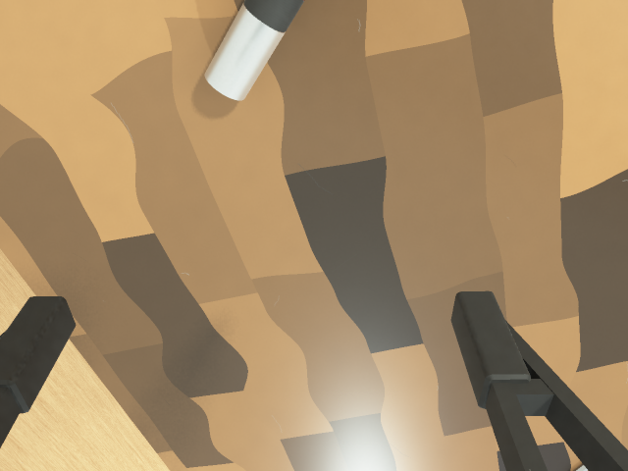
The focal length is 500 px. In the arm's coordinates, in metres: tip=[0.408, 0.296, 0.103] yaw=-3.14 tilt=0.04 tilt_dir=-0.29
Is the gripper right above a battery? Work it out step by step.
Battery: pixel (249, 45)
Going straight down, the gripper lands at: (297, 110)
Error right in the image ≈ -0.012 m
Error up in the image ≈ 0.024 m
Image right, in the arm's axes = (cos(yaw), sin(yaw)) = (cos(-3.14), sin(-3.14)) = (-1.000, -0.002)
Image up, in the arm's axes = (-sin(yaw), cos(yaw)) = (0.002, -1.000)
Move = error right * image right + error up * image up = -0.012 * (-1.000, -0.002) + 0.024 * (0.002, -1.000) = (0.012, -0.024) m
New position = tip + move = (0.408, 0.296) + (0.012, -0.024) = (0.420, 0.272) m
Length of the move = sqrt(0.012^2 + (-0.024)^2) = 0.027 m
Lined up (within 0.02 m)? 0.027 >= 0.02, so no
